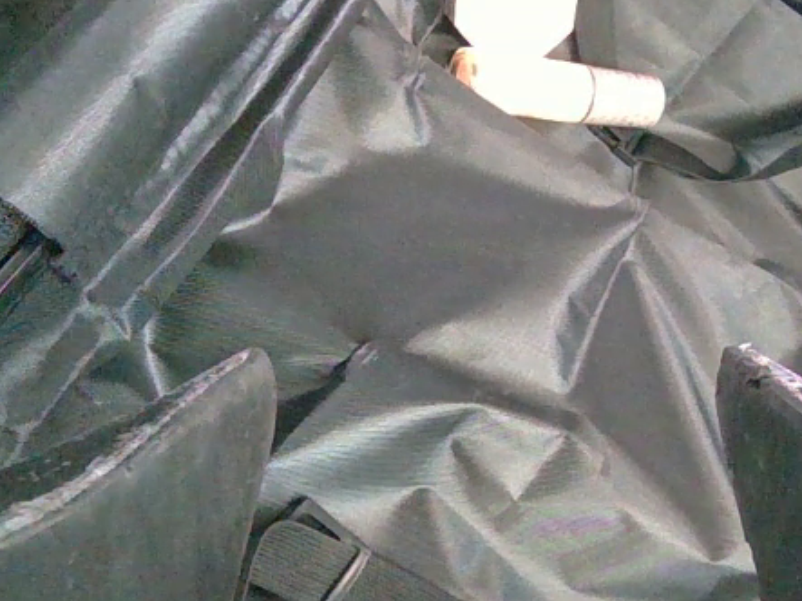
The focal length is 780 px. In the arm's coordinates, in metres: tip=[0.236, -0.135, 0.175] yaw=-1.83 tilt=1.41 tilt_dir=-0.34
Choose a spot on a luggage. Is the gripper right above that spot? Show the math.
Luggage: pixel (332, 388)
Spot straight below the gripper: (317, 514)
Gap right in the picture ≈ 0.000 m
Gap up in the picture ≈ 0.044 m
Picture right, in the arm's axes = (cos(yaw), sin(yaw)) = (cos(-1.83), sin(-1.83)) = (-0.256, -0.967)
Picture up, in the arm's axes = (-sin(yaw), cos(yaw)) = (0.967, -0.256)
Move = gap right × picture right + gap up × picture up = 0.000 × (-0.256, -0.967) + 0.044 × (0.967, -0.256) = (0.043, -0.011) m
Target = tip + move = (0.236, -0.135) + (0.043, -0.011) = (0.279, -0.146) m
Length of the move = √(0.043² + (-0.011)²) = 0.044 m
Lined up (within 0.02 m)? 0.044 ≥ 0.02, so no
